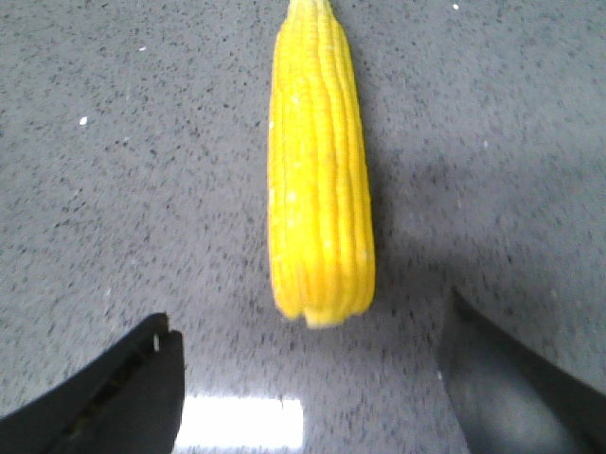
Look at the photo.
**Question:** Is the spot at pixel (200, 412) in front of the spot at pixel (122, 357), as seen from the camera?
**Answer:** No

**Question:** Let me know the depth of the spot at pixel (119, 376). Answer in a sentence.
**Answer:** I'd say 8.4 centimeters.

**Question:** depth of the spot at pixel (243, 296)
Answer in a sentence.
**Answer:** That's 25.3 centimeters.

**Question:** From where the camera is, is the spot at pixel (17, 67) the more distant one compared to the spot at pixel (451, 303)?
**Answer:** Yes

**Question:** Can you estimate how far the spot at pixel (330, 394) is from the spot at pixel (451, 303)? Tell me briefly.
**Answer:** Best guess: 7.9 centimeters.

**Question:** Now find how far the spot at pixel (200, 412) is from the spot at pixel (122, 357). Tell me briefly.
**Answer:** Somewhere around 17.0 centimeters.

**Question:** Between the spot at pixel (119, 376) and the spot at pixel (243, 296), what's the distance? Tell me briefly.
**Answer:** Around 17.0 centimeters.

